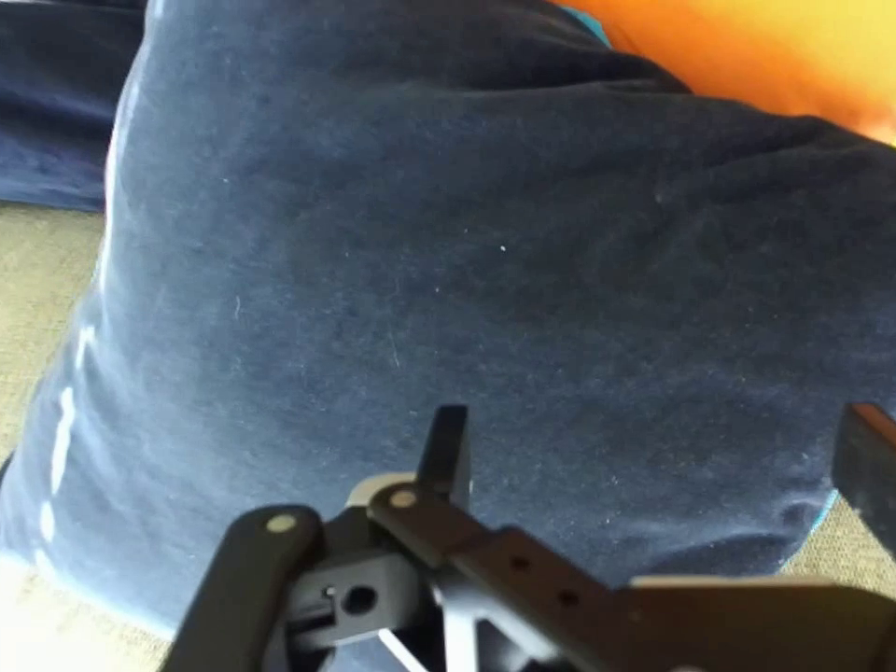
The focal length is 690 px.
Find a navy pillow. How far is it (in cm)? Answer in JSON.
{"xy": [442, 213], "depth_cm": 24.3}
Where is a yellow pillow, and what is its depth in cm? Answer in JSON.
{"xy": [853, 62], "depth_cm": 31.0}
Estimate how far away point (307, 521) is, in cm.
10.8
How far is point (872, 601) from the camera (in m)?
0.093
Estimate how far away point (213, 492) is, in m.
0.279
